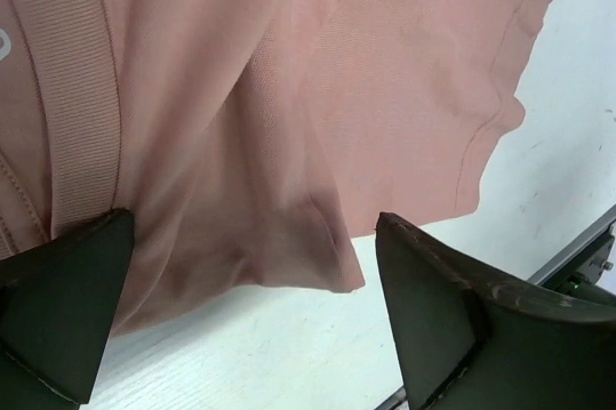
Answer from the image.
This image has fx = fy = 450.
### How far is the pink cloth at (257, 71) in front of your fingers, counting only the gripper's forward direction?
0.036 metres

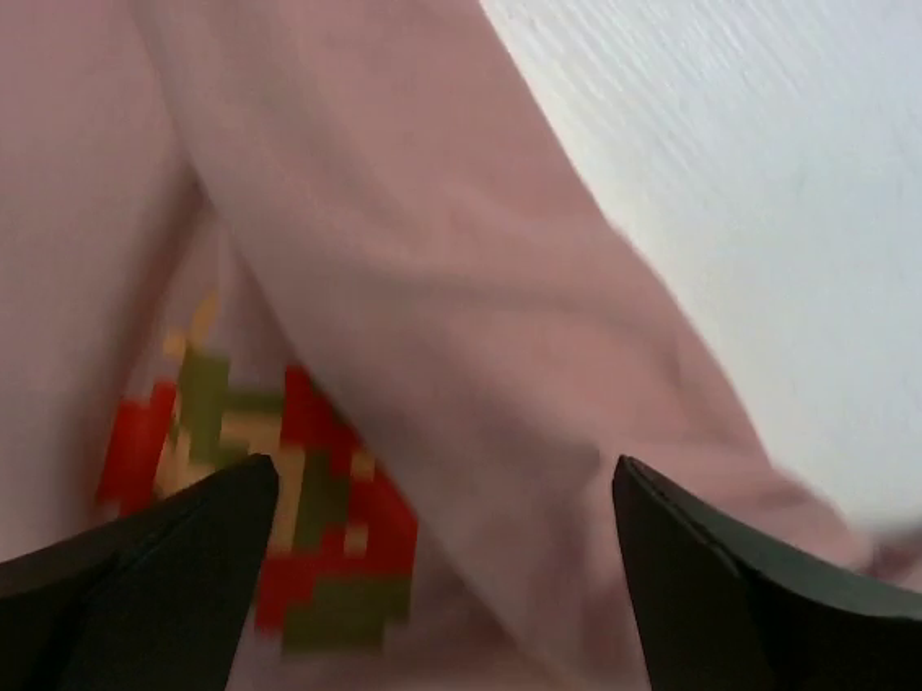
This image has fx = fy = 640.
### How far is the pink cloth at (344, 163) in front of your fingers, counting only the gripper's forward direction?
0.059 metres

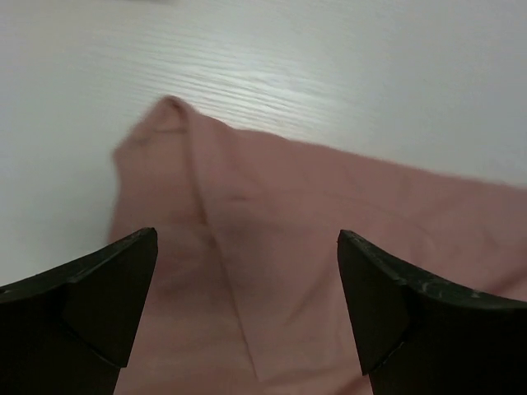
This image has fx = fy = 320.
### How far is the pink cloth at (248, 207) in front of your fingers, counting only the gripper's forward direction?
0.085 metres

